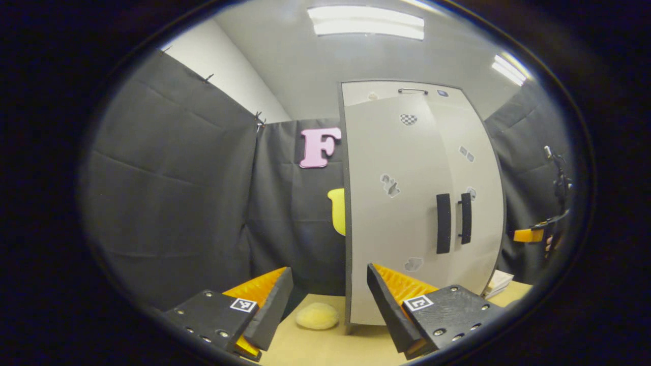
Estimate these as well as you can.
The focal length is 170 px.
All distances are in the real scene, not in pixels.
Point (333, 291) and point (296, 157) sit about 94 cm from each other.
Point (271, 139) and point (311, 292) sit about 117 cm from each other.
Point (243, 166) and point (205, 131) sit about 39 cm from each other.
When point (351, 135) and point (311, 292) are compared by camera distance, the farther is point (311, 292).
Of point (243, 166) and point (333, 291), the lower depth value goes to point (333, 291).
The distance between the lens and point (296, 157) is 101 cm.
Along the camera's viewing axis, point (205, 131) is 75 cm out.
